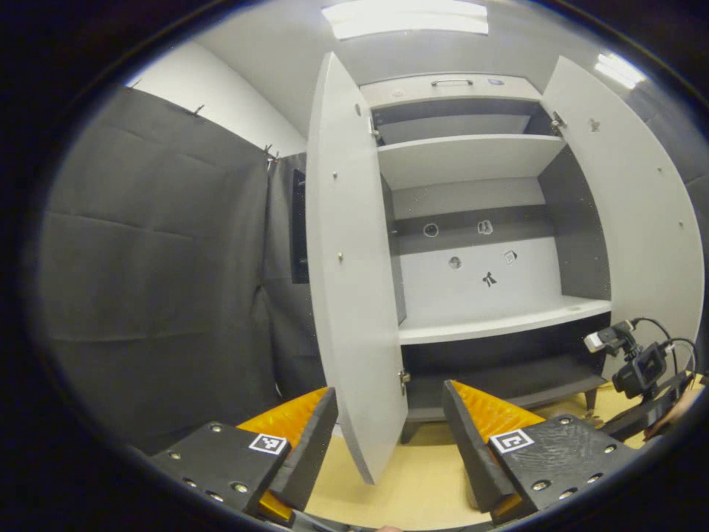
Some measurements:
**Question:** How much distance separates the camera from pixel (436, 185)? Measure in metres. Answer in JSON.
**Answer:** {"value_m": 0.671}

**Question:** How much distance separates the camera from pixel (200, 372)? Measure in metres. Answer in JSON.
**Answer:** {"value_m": 0.684}

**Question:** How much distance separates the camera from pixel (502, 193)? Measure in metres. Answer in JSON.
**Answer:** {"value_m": 0.601}

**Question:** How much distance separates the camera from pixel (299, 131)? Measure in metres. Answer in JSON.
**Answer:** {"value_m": 2.662}

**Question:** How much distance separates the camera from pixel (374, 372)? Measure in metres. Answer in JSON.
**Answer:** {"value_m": 0.264}

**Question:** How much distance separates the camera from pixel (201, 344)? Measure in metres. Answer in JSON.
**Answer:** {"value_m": 0.735}

